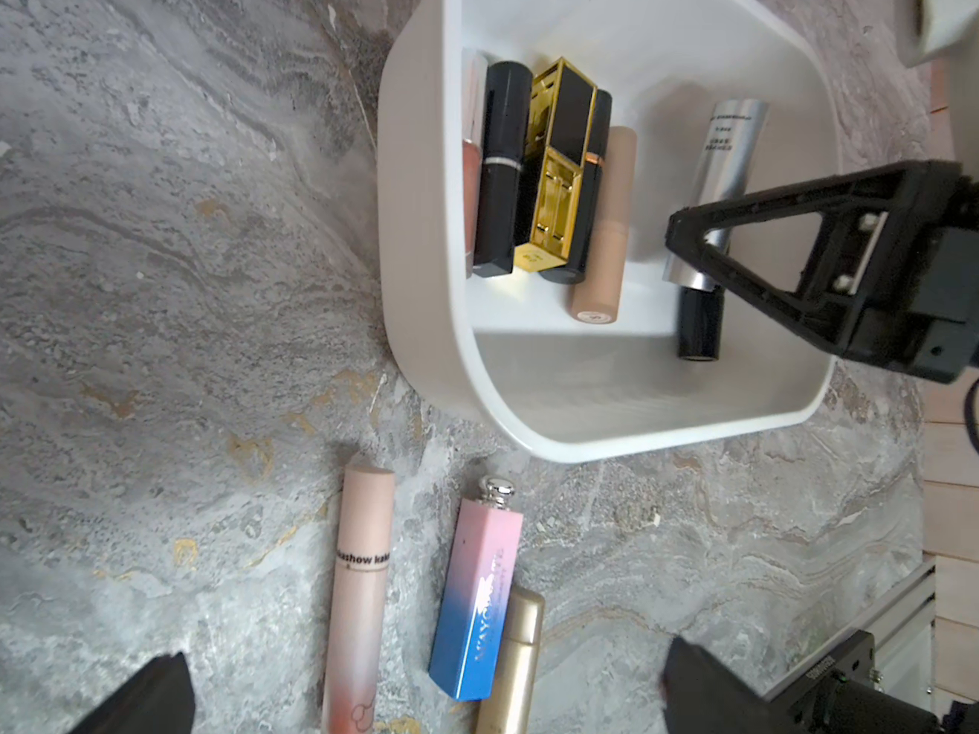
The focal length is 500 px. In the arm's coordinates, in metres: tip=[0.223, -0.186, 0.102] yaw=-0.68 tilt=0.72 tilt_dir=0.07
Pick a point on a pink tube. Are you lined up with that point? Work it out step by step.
Pink tube: pixel (358, 619)
Going straight down, the gripper lands at: (283, 546)
Offset right in the picture ≈ 0.021 m
Offset up in the picture ≈ -0.023 m
Picture right, in the arm's axes = (cos(yaw), sin(yaw)) = (cos(-0.68), sin(-0.68)) = (0.778, -0.629)
Picture up, in the arm's axes = (-sin(yaw), cos(yaw)) = (0.629, 0.778)
Move = offset right × picture right + offset up × picture up = 0.021 × (0.778, -0.629) + (-0.023) × (0.629, 0.778) = (0.002, -0.031) m
Goal = tip + move = (0.223, -0.186) + (0.002, -0.031) = (0.225, -0.217) m
Length of the move = √(0.002² + (-0.031)²) = 0.031 m
Lined up (within 0.02 m)? 0.031 ≥ 0.02, so no
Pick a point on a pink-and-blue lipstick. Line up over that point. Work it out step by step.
Pink-and-blue lipstick: pixel (477, 593)
Going straight down, the gripper lands at: (283, 546)
Offset right in the picture ≈ 0.069 m
Offset up in the picture ≈ -0.024 m
Picture right, in the arm's axes = (cos(yaw), sin(yaw)) = (cos(-0.68), sin(-0.68)) = (0.778, -0.629)
Picture up, in the arm's axes = (-sin(yaw), cos(yaw)) = (0.629, 0.778)
Move = offset right × picture right + offset up × picture up = 0.069 × (0.778, -0.629) + (-0.024) × (0.629, 0.778) = (0.039, -0.062) m
Goal = tip + move = (0.223, -0.186) + (0.039, -0.062) = (0.262, -0.248) m
Length of the move = √(0.039² + (-0.062)²) = 0.073 m
Lined up before the move (within 0.02 m)? 0.073 ≥ 0.02, so no
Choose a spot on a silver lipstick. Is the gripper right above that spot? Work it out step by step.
Silver lipstick: pixel (730, 155)
Going straight down, the gripper lands at: (283, 546)
Offset right in the picture ≈ 0.192 m
Offset up in the picture ≈ 0.150 m
Picture right, in the arm's axes = (cos(yaw), sin(yaw)) = (cos(-0.68), sin(-0.68)) = (0.778, -0.629)
Picture up, in the arm's axes = (-sin(yaw), cos(yaw)) = (0.629, 0.778)
Move = offset right × picture right + offset up × picture up = 0.192 × (0.778, -0.629) + 0.150 × (0.629, 0.778) = (0.244, -0.004) m
Goal = tip + move = (0.223, -0.186) + (0.244, -0.004) = (0.467, -0.190) m
Length of the move = √(0.244² + (-0.004)²) = 0.244 m
Lined up (within 0.02 m)? 0.244 ≥ 0.02, so no
